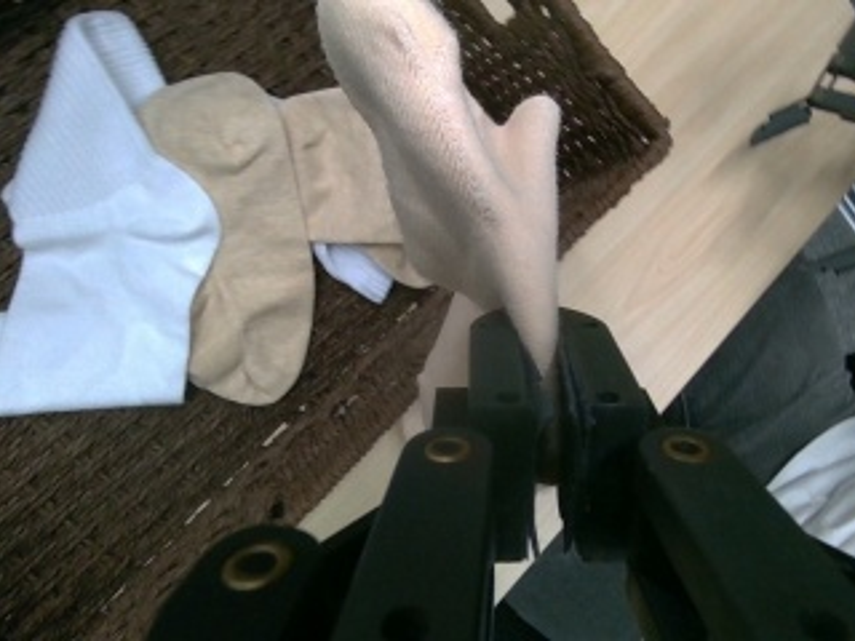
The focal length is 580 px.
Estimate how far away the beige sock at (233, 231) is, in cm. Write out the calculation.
True size ≈ 16.3 cm
Edges: (205, 79), (266, 401)
Apparent size = √((266 − 205)² + (401 − 79)²) = 328 px
Distance from the camera = focal length × true size / apparent size = 580 × 16.3 / 328 = 28.8 cm
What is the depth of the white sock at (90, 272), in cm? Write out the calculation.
True size ≈ 18.3 cm
Edges: (59, 410), (142, 42)
Apparent size = √((142 − 59)² + (410 − 42)²) = 377 px
Distance from the camera = focal length × true size / apparent size = 580 × 18.3 / 377 = 28.2 cm
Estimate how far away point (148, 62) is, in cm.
28.6
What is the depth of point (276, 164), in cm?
29.0
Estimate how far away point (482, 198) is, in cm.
8.6
